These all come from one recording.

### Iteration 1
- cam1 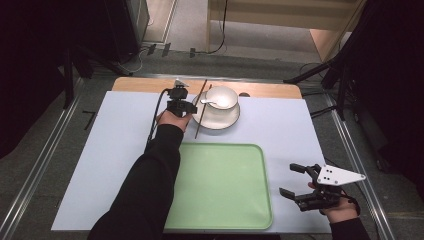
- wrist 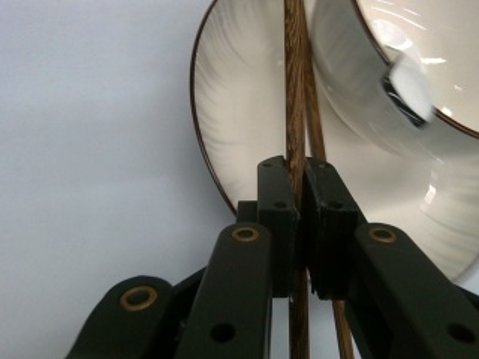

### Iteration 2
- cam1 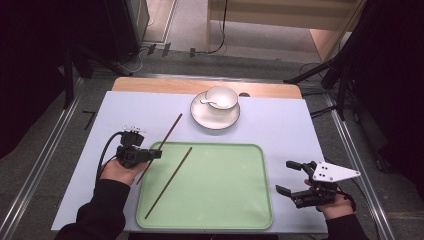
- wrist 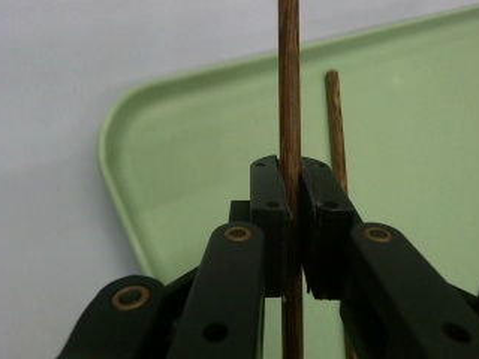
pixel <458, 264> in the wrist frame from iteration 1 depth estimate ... 6 inches
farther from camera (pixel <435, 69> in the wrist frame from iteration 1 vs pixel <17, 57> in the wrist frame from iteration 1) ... Pixel <435, 69> in the wrist frame from iteration 1
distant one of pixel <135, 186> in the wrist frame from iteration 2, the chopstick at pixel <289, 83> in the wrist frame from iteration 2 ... Pixel <135, 186> in the wrist frame from iteration 2
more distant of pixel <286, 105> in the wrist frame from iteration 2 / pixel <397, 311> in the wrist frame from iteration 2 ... Pixel <286, 105> in the wrist frame from iteration 2
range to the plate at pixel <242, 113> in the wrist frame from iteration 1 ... 6 inches
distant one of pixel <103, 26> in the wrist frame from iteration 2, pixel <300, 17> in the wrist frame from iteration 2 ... Pixel <300, 17> in the wrist frame from iteration 2
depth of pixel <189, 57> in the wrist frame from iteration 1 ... 7 inches
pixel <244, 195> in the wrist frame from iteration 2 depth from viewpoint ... 6 inches
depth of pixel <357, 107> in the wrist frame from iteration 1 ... 5 inches
